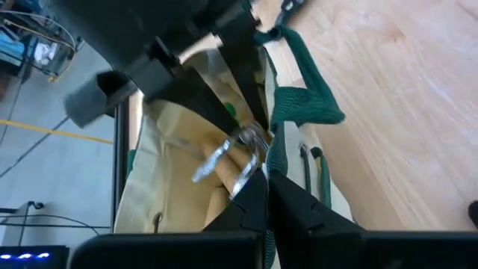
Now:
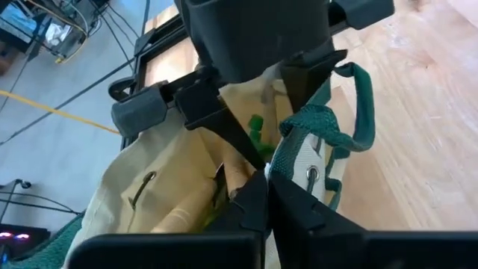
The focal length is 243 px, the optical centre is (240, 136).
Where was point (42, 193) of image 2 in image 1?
[56, 211]
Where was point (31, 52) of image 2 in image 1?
[23, 75]
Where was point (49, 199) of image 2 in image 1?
[63, 217]
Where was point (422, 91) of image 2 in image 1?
[393, 65]
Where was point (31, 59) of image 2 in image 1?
[25, 82]
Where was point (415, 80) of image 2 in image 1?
[386, 55]
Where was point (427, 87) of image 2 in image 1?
[397, 60]
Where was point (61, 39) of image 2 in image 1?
[50, 58]
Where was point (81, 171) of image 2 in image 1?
[89, 185]
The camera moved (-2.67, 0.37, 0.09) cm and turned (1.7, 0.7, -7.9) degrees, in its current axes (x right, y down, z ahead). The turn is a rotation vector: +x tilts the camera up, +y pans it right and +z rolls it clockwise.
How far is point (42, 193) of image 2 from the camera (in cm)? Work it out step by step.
Match in image 1: (56, 211)
Lens distortion: small
Corrected for the turn = (56, 211) rotated by (-1.7, -0.7, 7.9) degrees = (41, 193)
Parallax in x = 41 - 42 = -1 px, too small to triangulate
Estimated depth ~ 227.0 cm
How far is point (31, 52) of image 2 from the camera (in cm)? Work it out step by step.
Match in image 1: (23, 75)
Lens distortion: small
Corrected for the turn = (23, 75) rotated by (-1.7, -0.7, 7.9) degrees = (30, 53)
Parallax in x = 30 - 31 = -1 px, too small to triangulate
Estimated depth ~ 443.6 cm
